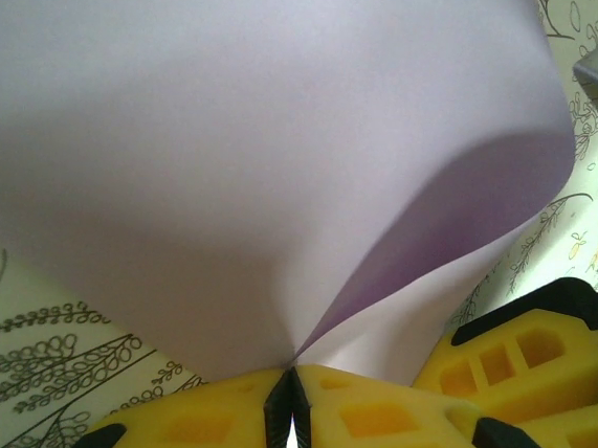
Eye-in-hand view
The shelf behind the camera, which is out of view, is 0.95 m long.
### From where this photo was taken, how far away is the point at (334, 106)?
0.075 meters

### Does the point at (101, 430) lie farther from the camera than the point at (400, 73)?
Nope

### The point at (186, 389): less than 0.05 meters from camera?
Nope

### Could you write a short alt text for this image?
A yellow gripper pinches a lilac sheet over a leaf-patterned surface.

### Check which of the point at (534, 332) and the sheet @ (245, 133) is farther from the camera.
The point at (534, 332)

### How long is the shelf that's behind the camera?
The shelf is 0.95 m long.

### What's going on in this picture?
Yellow gripper fingers with dark tips are pinching a pale purple sheet, which folds up from the pinch point above a light surface printed with leafy sprigs.

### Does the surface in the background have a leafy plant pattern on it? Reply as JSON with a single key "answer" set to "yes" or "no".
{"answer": "yes"}

